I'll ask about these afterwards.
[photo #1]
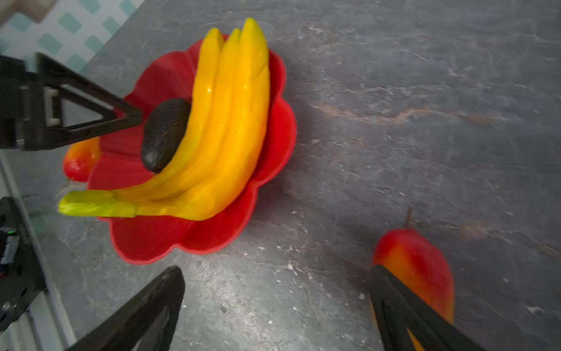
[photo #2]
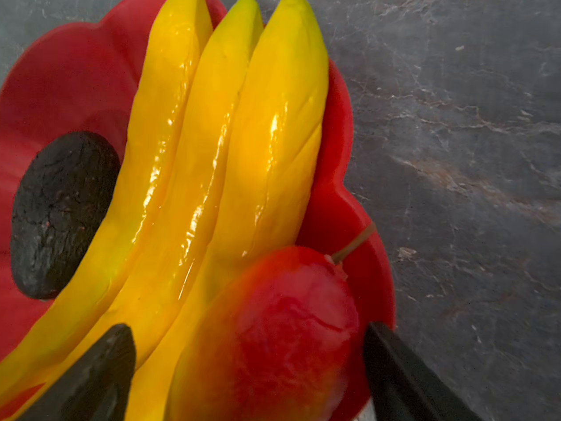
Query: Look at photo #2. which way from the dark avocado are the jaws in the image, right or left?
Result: right
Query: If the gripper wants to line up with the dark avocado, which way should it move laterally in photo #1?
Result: left
